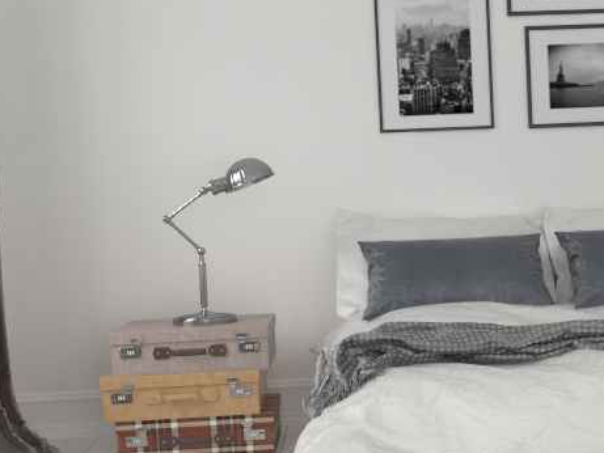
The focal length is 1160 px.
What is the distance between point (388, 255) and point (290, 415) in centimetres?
103

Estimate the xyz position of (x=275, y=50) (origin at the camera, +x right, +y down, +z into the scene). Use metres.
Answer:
(-0.12, -0.83, 5.52)

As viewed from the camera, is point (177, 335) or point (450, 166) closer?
point (177, 335)

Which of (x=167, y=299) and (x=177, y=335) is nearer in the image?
(x=177, y=335)

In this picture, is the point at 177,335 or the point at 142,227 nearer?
the point at 177,335

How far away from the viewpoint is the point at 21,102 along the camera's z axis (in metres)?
5.57

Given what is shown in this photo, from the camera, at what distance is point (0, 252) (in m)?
5.59

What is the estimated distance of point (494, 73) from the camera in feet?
18.0

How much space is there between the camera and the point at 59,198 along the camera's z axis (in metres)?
5.58

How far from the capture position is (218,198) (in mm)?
5547

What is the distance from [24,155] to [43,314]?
75 centimetres

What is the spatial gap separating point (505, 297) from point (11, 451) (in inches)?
83.8

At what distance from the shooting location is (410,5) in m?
5.49

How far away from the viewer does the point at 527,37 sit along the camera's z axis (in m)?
5.47

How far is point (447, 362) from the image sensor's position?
3757mm

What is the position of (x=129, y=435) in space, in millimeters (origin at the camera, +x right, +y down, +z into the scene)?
(-704, 859, 4871)

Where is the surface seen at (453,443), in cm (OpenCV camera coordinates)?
(42, 60, 320)

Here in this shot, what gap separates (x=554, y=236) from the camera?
527cm

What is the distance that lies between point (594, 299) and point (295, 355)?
1498 millimetres

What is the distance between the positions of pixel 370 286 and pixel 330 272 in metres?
0.57

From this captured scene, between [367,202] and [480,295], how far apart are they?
3.01 ft
